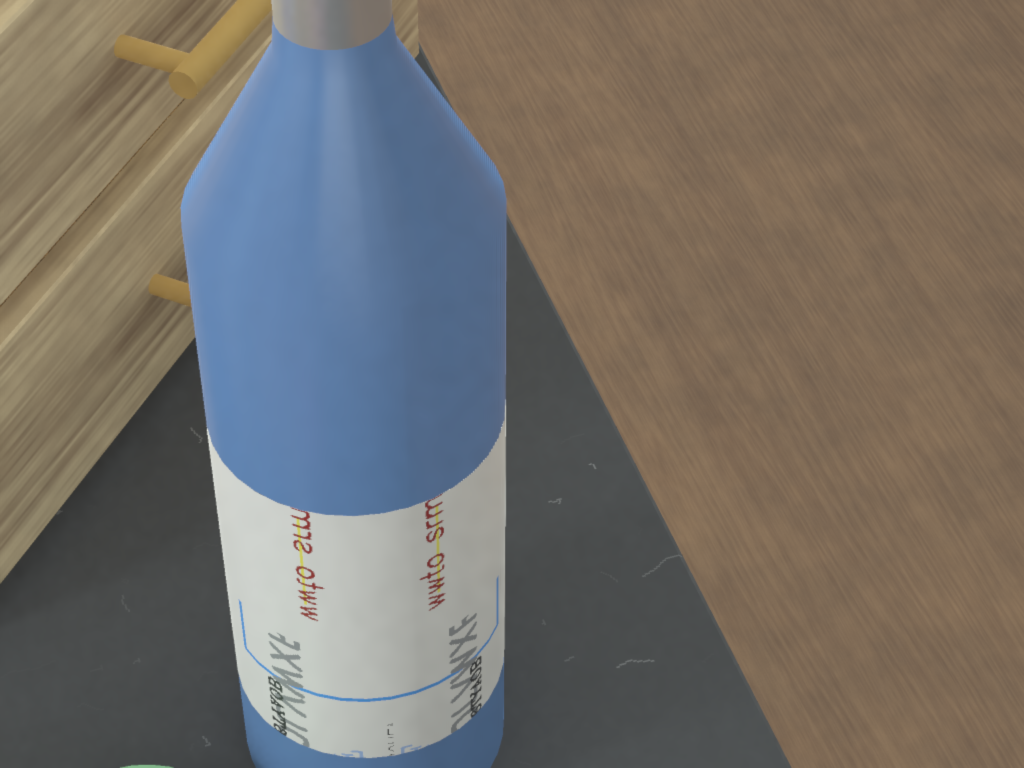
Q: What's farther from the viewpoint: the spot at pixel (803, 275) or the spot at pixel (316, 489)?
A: The spot at pixel (803, 275) is the farther one.
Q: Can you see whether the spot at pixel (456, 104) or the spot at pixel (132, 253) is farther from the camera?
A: The spot at pixel (456, 104) is farther.
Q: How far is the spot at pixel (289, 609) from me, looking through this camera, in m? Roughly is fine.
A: Roughly 0.68 meters from the viewpoint.
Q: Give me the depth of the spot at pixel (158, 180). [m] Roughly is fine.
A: Roughly 0.83 meters.
